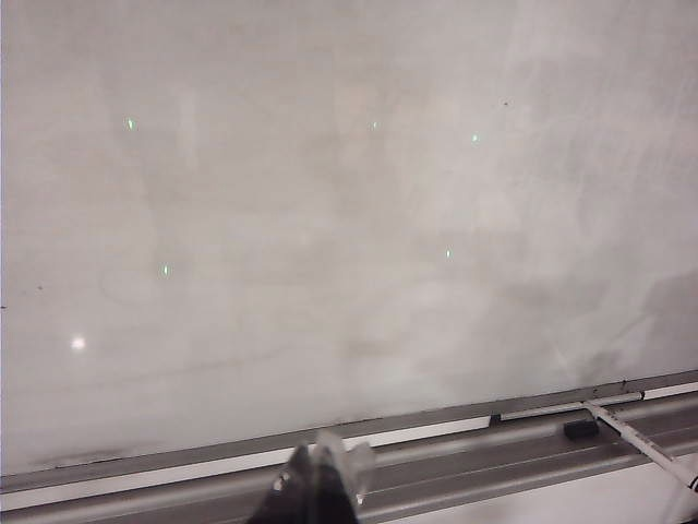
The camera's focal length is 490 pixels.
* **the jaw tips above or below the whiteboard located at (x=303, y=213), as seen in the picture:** Below.
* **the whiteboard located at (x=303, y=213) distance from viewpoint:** 344 mm.
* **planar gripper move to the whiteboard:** Left 26 mm and up 51 mm.
